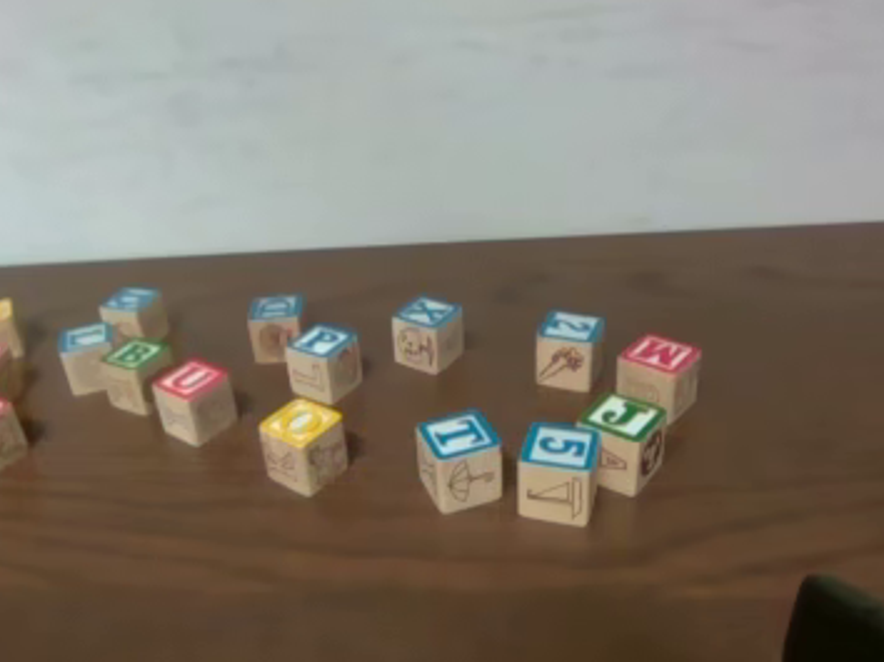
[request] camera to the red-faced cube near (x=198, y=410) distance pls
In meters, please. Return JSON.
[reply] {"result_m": 0.414}
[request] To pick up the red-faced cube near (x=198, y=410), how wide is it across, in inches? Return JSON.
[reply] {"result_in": 1.5}
